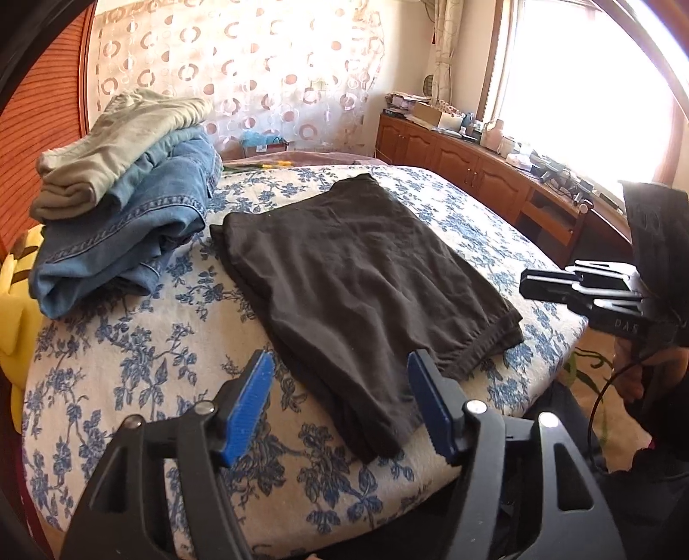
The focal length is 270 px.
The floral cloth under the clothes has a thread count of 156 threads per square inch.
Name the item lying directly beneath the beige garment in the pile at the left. Folded blue clothing
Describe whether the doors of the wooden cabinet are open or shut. Shut
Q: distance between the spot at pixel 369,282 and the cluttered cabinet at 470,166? My estimate is 154.4 centimeters.
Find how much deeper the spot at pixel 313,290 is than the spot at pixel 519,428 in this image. The spot at pixel 313,290 is 15.5 centimeters farther back.
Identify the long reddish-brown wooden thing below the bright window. It is a wooden cabinet with a cluttered top.
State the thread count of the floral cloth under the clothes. The floral cloth has a thread count of 156 threads per square inch.
